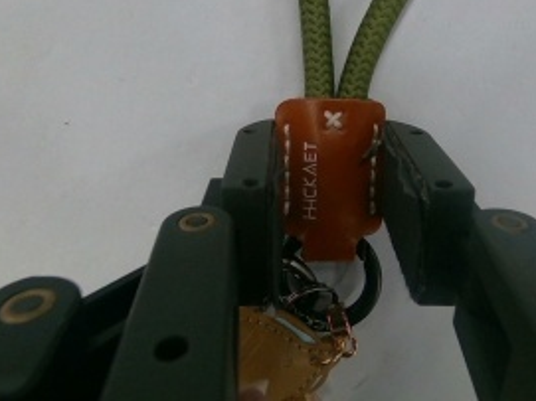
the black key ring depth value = 11.0cm
